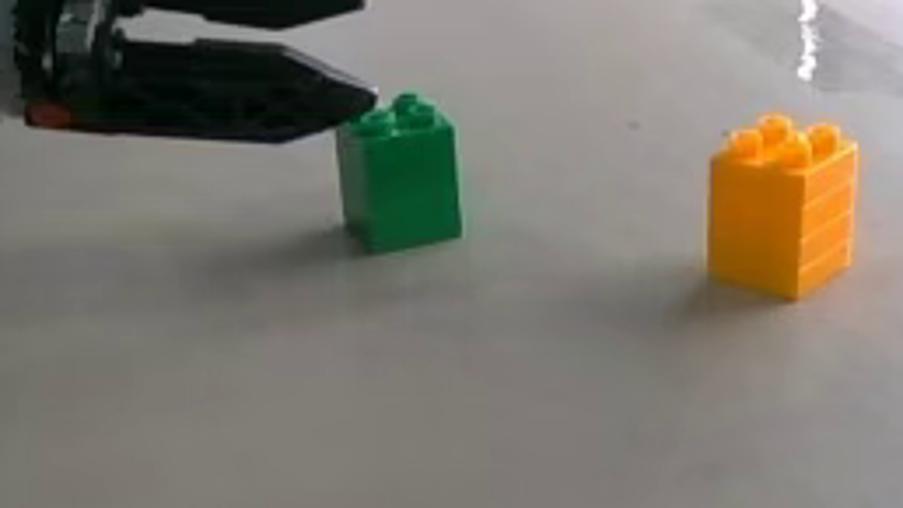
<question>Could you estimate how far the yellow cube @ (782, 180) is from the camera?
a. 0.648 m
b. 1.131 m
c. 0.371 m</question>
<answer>c</answer>
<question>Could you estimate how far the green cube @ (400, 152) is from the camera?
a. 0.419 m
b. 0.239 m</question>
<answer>a</answer>
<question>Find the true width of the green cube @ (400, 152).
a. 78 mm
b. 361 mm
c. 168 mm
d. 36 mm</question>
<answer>d</answer>
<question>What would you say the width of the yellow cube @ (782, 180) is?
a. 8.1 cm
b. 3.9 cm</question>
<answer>b</answer>
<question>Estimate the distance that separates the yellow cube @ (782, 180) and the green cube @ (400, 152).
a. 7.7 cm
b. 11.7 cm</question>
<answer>b</answer>
